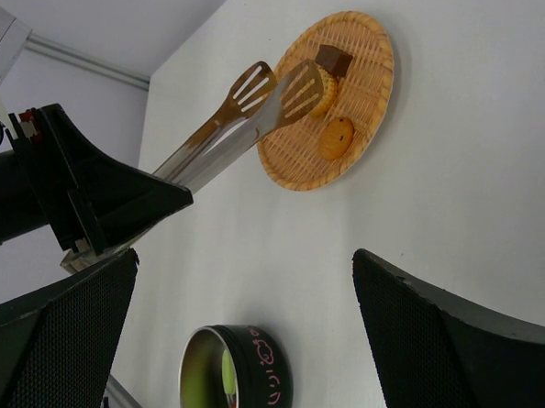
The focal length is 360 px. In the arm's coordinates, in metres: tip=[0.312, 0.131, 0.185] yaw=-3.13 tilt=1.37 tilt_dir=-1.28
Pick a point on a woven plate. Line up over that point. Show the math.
Woven plate: pixel (293, 163)
Where the gripper would land: (447, 287)
Offset right in the picture ≈ -0.127 m
Offset up in the picture ≈ 0.142 m
Picture right, in the arm's axes = (cos(yaw), sin(yaw)) = (cos(-3.13), sin(-3.13)) = (-1.000, -0.012)
Picture up, in the arm's axes = (-sin(yaw), cos(yaw)) = (0.012, -1.000)
Move = offset right × picture right + offset up × picture up = -0.127 × (-1.000, -0.012) + 0.142 × (0.012, -1.000) = (0.129, -0.140) m
Target = tip + move = (0.312, 0.131) + (0.129, -0.140) = (0.441, -0.009) m
Length of the move = √(0.129² + (-0.140)²) = 0.190 m
Lined up to begin with (within 0.02 m)? 0.190 ≥ 0.02, so no
